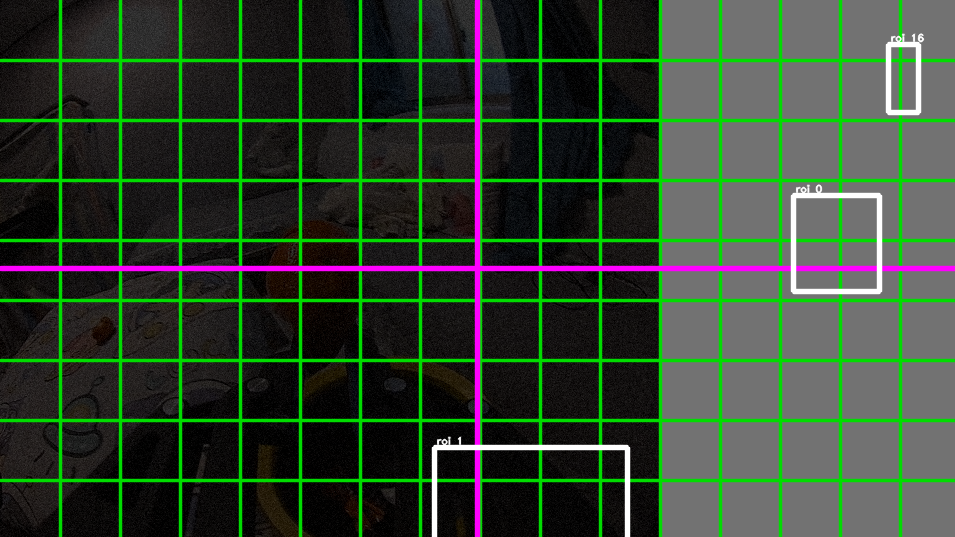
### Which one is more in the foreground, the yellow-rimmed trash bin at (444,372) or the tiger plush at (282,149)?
the yellow-rimmed trash bin

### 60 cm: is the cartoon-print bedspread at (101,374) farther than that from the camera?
no

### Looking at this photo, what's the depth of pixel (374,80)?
158.3 cm

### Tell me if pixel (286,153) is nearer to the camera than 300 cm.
yes

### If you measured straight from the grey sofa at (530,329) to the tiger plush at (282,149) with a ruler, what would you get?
209.2 cm

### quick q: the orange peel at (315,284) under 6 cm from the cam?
no

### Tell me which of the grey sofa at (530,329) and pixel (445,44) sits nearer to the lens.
the grey sofa at (530,329)

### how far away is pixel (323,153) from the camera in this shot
212.7 cm

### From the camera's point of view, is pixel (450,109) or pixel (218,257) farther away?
pixel (218,257)

